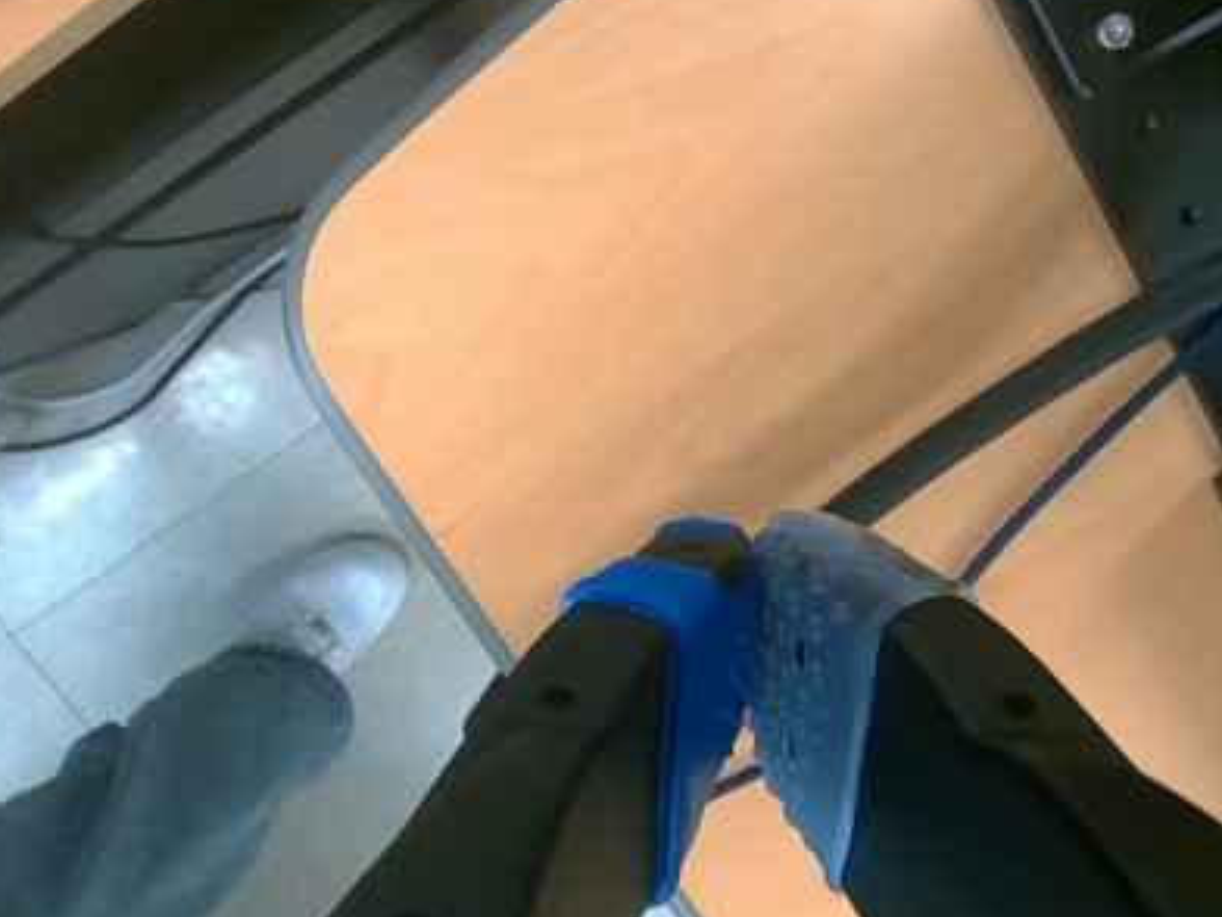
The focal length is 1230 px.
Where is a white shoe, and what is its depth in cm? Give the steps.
Location: (344, 591)
Opposite edges: (265, 574), (395, 616)
Apparent size = sqrt((395 - 265)^2 + (616 - 574)^2) = 137 px
Actual size: about 13.4 cm
Distance from the camera = focal length * actual size / apparent size = 1230 * 13.4 / 137 = 120.3 cm
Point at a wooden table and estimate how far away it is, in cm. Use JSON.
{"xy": [662, 223], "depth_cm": 37.8}
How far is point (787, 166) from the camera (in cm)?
37.4
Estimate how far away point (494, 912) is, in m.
0.070
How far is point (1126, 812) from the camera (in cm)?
7.7
